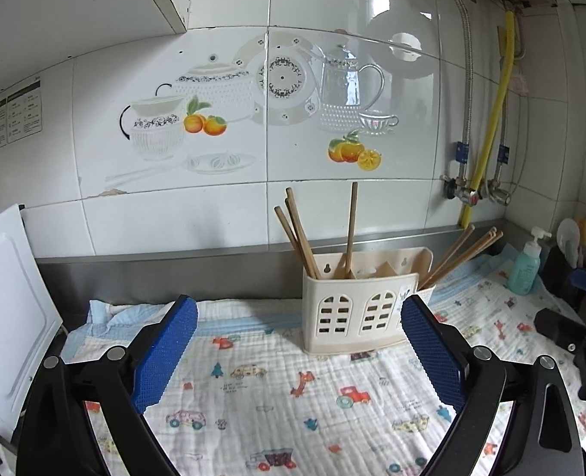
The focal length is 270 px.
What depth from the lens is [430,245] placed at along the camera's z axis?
511 millimetres

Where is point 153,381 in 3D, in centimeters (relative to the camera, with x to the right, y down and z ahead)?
(-4.6, 4.8, 7.0)

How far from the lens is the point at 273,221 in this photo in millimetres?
443

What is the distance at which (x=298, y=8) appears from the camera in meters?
0.29

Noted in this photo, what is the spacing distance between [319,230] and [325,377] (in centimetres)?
25.0

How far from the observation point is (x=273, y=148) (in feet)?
1.28

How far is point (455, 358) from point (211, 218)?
15.81 inches

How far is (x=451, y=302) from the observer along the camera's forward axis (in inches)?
18.24

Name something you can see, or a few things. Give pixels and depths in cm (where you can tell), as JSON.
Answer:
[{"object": "cream plastic utensil holder", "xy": [359, 311], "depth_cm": 33.5}, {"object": "teal soap pump bottle", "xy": [526, 266]}, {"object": "patterned cloth", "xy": [296, 397], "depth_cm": 30.2}]

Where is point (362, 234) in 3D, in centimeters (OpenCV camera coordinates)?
(13.2, -0.6, 49.1)

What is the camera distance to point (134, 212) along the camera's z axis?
38.0cm

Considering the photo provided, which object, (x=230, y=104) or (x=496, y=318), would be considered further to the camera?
(x=496, y=318)

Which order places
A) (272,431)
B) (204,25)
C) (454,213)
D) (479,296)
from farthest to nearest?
(454,213) → (479,296) → (204,25) → (272,431)

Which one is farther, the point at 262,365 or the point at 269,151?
the point at 269,151

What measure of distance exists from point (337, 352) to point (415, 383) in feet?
0.42

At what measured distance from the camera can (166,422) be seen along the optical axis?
24.5 centimetres

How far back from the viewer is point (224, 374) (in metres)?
0.33
